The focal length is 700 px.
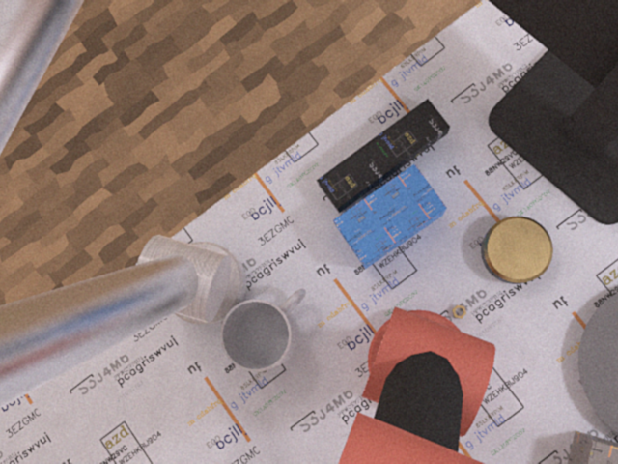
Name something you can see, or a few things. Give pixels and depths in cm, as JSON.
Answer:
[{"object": "box", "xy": [383, 156], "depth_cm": 90.8}, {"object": "monitor", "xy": [616, 101], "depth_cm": 73.8}, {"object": "can", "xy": [517, 249], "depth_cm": 87.8}, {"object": "mug", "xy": [261, 333], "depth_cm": 92.9}]

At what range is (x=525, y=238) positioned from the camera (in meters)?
0.879

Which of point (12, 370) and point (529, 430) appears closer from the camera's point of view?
point (12, 370)

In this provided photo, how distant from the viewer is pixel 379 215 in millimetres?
870

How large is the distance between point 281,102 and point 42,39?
150.3cm

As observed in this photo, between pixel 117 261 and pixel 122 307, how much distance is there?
4.215 feet

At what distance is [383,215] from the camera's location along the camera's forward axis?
34.25 inches

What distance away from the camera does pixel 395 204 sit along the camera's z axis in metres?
0.870

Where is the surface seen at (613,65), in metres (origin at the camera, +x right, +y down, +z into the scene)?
(0.322, -0.176, 0.741)

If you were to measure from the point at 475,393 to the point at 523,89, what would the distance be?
0.452m

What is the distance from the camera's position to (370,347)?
34.82 inches

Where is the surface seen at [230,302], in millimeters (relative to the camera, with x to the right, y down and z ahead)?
(-102, 91, 908)

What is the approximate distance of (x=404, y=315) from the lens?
70.3 centimetres

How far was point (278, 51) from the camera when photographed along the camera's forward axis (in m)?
1.856

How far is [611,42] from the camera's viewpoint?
2.327ft

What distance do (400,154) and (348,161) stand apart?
2.68 inches

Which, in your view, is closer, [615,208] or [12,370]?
[12,370]
